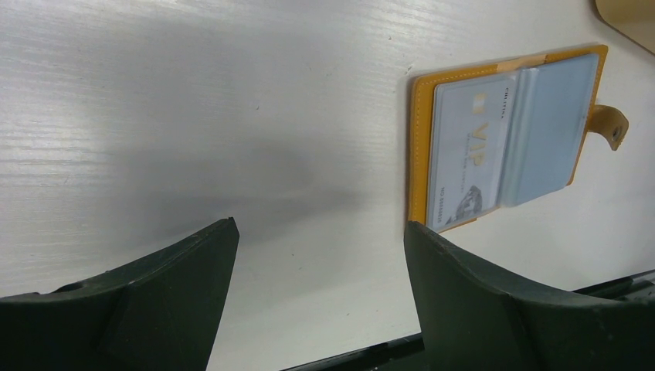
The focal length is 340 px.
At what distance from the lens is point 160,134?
5.28 inches

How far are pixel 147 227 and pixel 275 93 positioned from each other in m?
0.081

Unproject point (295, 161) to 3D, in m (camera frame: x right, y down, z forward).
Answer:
(-0.018, -0.013, 0.164)

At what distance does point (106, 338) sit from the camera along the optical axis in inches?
2.52

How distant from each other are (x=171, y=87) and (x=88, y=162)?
4.3cm

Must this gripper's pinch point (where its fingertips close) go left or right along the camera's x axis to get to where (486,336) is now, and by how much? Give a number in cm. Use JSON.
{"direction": "right", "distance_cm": 3.7}

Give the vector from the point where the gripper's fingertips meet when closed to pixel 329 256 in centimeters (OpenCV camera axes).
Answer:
(0.3, 2.3, 4.7)

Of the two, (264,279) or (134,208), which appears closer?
(134,208)

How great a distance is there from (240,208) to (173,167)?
0.117 feet

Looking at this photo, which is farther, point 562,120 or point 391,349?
point 391,349

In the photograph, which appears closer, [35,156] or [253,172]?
[35,156]

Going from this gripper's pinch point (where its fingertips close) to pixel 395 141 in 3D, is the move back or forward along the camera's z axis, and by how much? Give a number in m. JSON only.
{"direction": "forward", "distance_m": 0.035}

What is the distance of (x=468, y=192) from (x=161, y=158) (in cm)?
17.5

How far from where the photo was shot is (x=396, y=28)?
0.159 metres

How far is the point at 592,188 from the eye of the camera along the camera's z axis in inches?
11.72

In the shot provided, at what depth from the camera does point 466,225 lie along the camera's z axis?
240 mm

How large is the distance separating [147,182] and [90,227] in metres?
0.029

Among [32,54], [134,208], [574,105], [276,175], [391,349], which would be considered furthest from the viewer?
[391,349]

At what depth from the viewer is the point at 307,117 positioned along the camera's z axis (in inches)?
6.20

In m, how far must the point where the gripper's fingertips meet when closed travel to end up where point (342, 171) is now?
0.039

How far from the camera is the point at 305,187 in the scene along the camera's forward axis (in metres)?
0.172

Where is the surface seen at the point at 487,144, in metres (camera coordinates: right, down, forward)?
(0.094, -0.027, 0.203)

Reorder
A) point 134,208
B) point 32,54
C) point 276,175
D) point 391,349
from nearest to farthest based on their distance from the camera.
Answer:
1. point 32,54
2. point 134,208
3. point 276,175
4. point 391,349

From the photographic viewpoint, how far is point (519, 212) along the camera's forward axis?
26.3 centimetres

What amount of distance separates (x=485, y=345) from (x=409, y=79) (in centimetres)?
13.7

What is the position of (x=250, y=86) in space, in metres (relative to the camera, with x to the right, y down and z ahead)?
(-0.034, -0.043, 0.141)

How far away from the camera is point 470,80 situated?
17.9cm
